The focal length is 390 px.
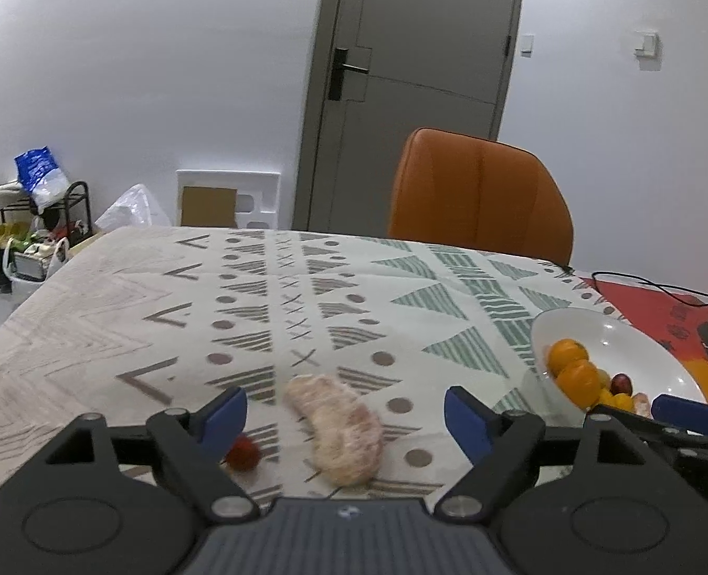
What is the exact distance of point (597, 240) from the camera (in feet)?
3.55

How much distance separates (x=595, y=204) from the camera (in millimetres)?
1086

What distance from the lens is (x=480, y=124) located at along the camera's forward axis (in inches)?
64.77

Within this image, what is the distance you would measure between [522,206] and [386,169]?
0.95m

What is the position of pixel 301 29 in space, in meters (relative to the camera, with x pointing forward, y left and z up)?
(1.351, 0.212, 1.069)

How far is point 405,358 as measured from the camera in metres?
0.31

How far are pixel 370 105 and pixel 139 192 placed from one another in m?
1.04

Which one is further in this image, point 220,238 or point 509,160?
point 509,160

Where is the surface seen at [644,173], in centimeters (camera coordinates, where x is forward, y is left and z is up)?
(86.5, -83.9, 33.6)

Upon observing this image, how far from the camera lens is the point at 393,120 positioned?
62.73 inches

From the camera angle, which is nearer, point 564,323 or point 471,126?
point 564,323

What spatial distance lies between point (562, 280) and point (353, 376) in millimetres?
394

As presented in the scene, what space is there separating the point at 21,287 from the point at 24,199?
44.7 centimetres

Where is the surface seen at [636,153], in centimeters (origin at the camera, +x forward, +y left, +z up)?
(88.4, -83.6, 40.4)

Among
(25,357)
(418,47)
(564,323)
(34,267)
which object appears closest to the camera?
(25,357)

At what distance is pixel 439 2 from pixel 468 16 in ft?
0.49

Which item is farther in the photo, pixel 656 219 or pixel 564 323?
pixel 656 219

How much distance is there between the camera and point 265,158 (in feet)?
5.23

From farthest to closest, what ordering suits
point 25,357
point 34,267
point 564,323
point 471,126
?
point 471,126
point 34,267
point 564,323
point 25,357

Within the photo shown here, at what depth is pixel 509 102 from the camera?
5.120 feet

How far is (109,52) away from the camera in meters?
1.23

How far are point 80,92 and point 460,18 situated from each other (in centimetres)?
173.3

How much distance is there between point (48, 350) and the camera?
239 millimetres
